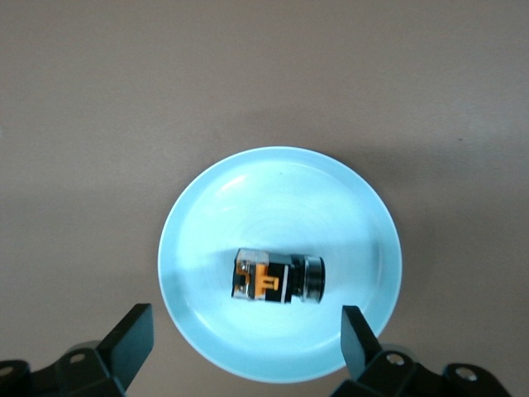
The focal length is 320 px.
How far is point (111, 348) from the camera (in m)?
0.115
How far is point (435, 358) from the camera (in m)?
0.267
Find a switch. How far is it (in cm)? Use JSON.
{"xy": [277, 278], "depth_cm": 22.7}
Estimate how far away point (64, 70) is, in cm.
25.1
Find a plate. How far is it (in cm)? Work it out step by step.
Position in the image: (274, 194)
Edge pixels: (190, 344), (368, 183)
Apparent size = sqrt((368 - 190)^2 + (344 - 183)^2) = 240 px
Actual size ≈ 18.6 cm
Depth = focal length * actual size / apparent size = 320 * 18.6 / 240 = 24.8 cm
